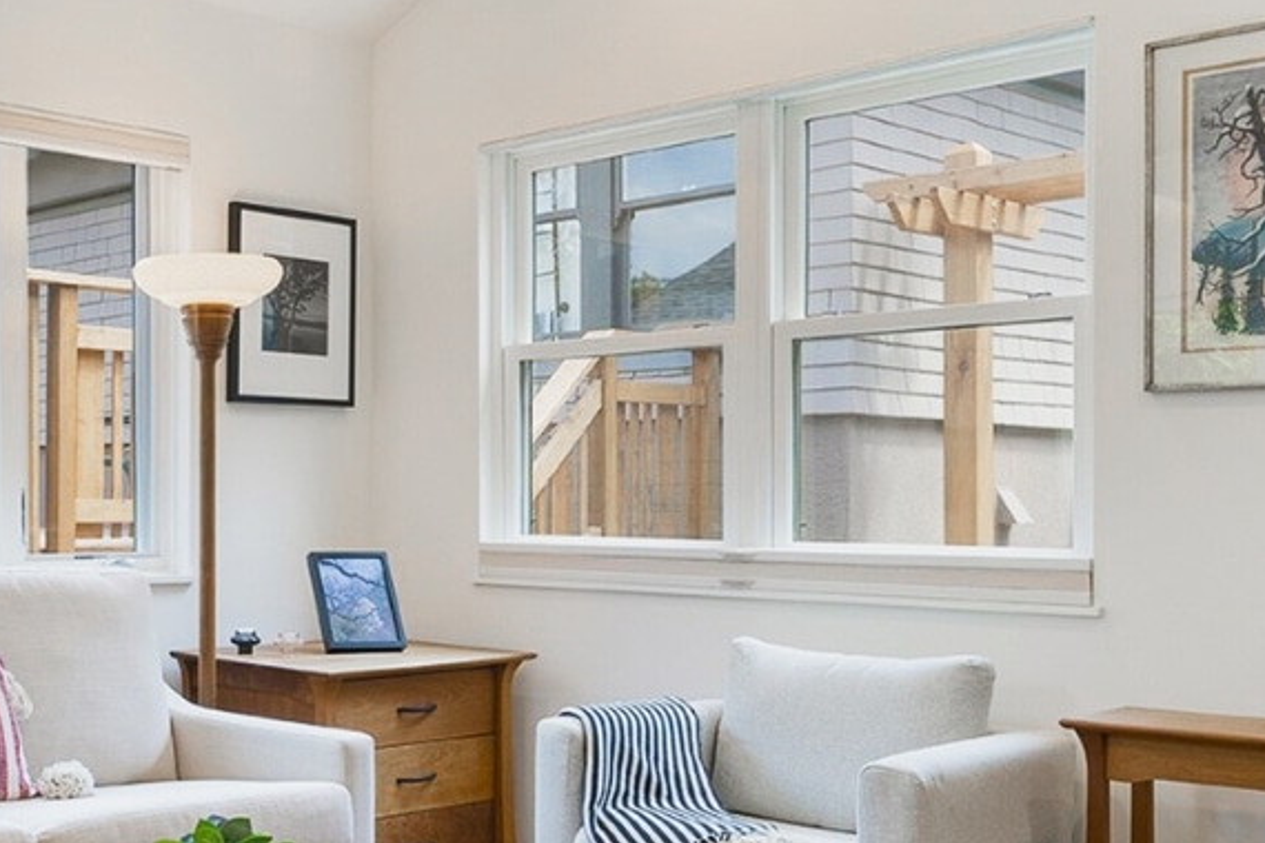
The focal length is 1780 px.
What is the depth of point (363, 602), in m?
4.465
